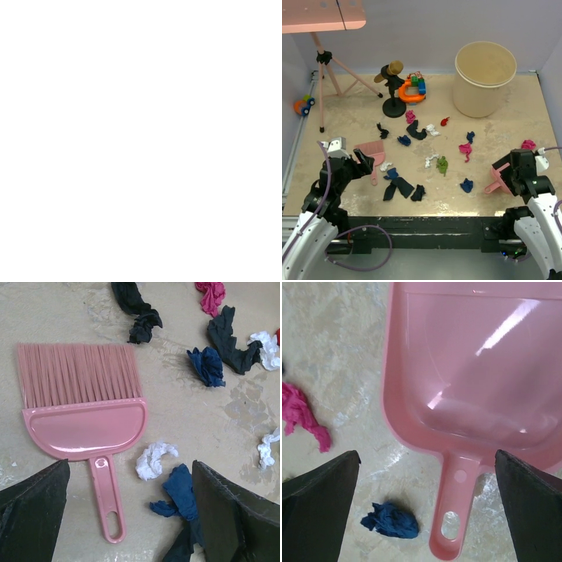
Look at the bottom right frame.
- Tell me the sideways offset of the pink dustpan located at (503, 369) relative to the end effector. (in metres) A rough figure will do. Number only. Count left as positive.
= -0.05
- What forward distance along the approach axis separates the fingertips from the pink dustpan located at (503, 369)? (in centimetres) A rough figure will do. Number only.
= 7
